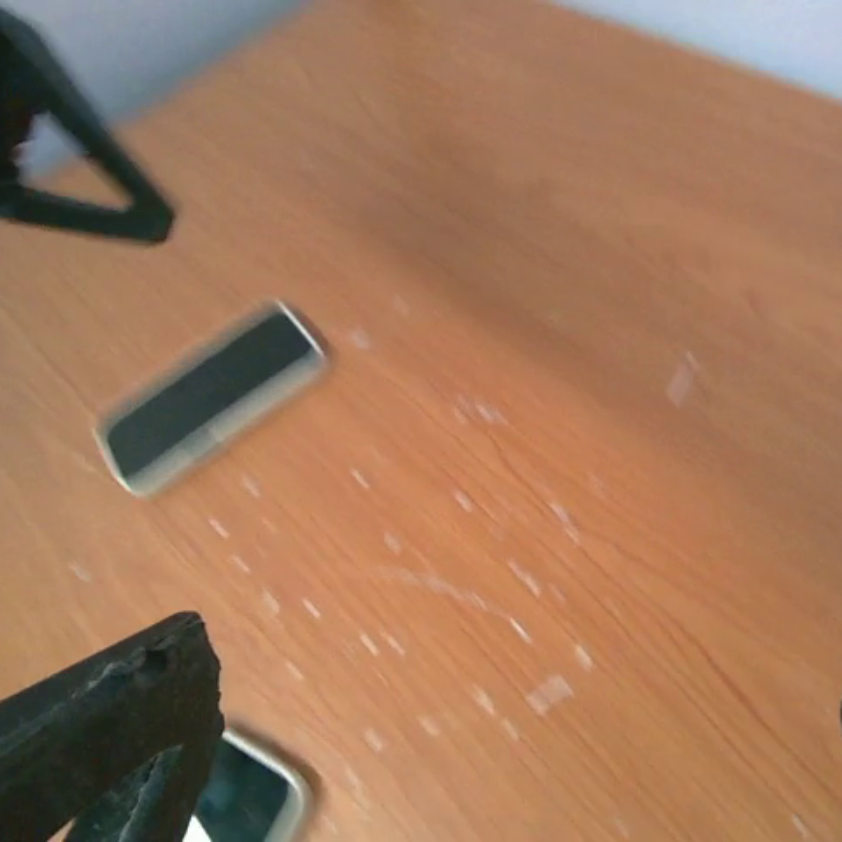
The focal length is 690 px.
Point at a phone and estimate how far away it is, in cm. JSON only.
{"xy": [164, 430], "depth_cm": 44.4}
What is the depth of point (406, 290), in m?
0.487
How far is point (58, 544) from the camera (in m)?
0.427
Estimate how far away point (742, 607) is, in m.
0.337
